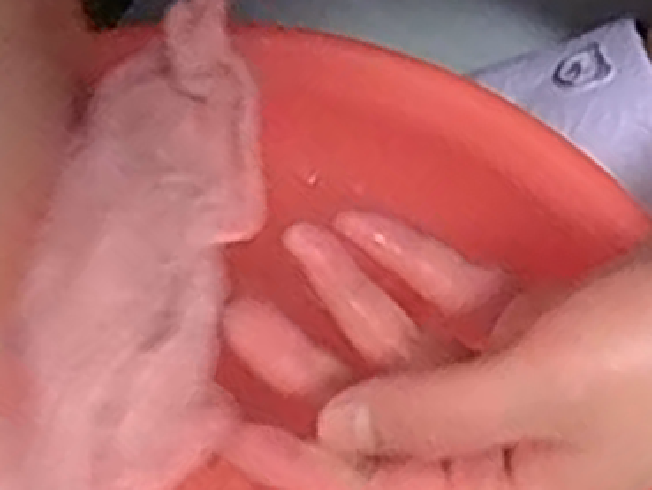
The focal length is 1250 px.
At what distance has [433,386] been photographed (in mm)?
277

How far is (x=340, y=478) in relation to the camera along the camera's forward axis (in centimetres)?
31.4

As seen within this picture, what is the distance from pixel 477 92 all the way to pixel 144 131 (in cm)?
15.1

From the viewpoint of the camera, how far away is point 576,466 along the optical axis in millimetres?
273

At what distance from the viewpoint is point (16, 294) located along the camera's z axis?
30.5 cm

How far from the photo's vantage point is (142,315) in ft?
1.01

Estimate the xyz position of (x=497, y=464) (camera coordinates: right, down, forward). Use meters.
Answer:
(0.040, 0.051, 0.292)

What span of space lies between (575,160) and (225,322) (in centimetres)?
15.8

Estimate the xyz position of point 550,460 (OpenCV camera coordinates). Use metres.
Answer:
(0.050, 0.048, 0.277)

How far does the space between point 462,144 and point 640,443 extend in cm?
19.6

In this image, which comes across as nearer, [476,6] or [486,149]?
[486,149]

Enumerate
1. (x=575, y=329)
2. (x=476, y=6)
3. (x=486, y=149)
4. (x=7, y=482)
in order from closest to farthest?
(x=575, y=329) < (x=7, y=482) < (x=486, y=149) < (x=476, y=6)

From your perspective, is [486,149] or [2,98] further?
[486,149]

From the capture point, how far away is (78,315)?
0.30m

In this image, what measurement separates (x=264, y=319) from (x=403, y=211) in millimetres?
152

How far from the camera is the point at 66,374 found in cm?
29.7

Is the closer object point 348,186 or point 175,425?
point 175,425

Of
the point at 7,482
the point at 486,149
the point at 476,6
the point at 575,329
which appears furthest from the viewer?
the point at 476,6

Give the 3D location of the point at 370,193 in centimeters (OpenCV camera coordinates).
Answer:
(1.7, -2.0, 47.7)

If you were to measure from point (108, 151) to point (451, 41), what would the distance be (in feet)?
1.02

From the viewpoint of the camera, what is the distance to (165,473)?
0.30 meters

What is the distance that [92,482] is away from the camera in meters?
0.29

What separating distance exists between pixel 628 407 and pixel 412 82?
20.1 centimetres
